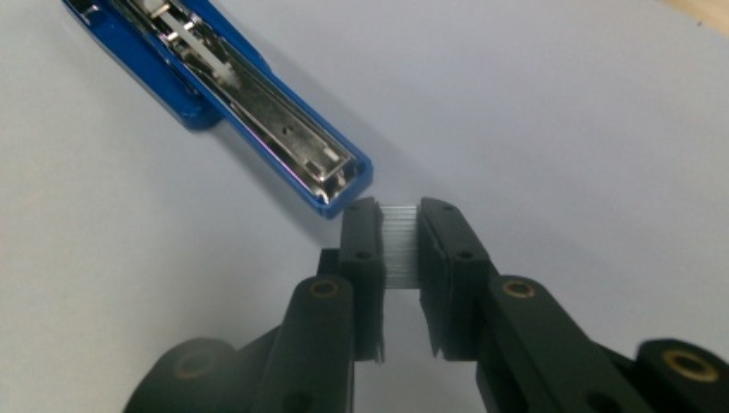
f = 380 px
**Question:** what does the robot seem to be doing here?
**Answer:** refilling a stapler

**Question:** In the actual world, the spot at pixel (523, 190) is how far from the spot at pixel (451, 320)? A rough figure will do.
**Answer:** 10 cm

**Question:** Is the camera more than 20 cm away from the spot at pixel (451, 320)?
**Answer:** Nope

**Question:** I'd like to know the distance between the spot at pixel (229, 334) and the metal staple channel near (284, 129). A rough figure will do.
**Answer:** 8 cm

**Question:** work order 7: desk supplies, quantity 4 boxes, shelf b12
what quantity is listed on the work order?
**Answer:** 4 boxes

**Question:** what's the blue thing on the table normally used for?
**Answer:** fastening sheets of paper together

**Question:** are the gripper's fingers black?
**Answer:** yes, they are

**Question:** What's the distance to the metal staple channel near (284, 129) from the camera position? A rough figure will do.
**Answer:** 13 cm

